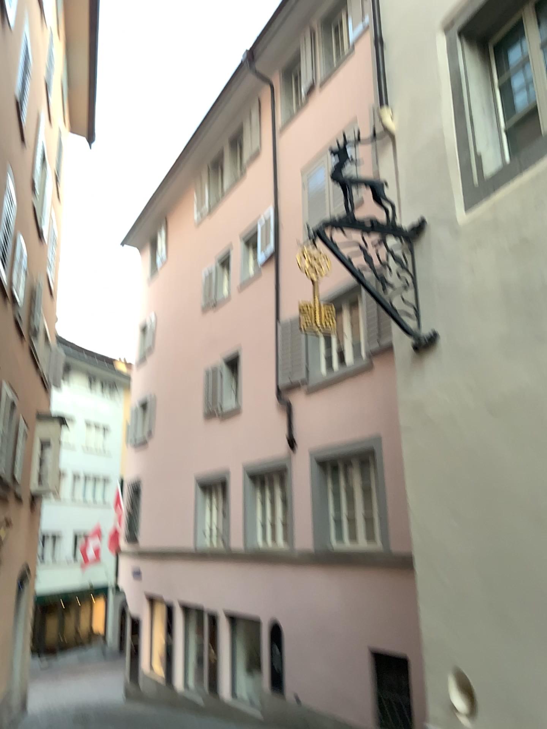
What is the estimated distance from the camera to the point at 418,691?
432 centimetres

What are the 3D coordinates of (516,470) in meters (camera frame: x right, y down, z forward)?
(1.40, 0.62, 3.52)

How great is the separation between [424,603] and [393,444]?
3.85 ft

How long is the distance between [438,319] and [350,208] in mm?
1136

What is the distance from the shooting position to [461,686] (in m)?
3.81

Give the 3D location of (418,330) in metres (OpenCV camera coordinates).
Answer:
(1.06, -0.24, 4.48)

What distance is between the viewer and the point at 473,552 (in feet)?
12.5

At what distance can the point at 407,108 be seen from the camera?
4.80 m

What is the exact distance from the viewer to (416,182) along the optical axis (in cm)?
466

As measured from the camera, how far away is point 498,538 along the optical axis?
11.8ft

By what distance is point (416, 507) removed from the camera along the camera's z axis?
4418mm

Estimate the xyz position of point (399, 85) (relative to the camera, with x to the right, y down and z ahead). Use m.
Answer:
(1.00, -2.23, 4.89)

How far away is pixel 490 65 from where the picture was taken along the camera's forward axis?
428 cm

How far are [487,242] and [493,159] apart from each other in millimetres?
640

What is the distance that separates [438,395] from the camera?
13.9ft
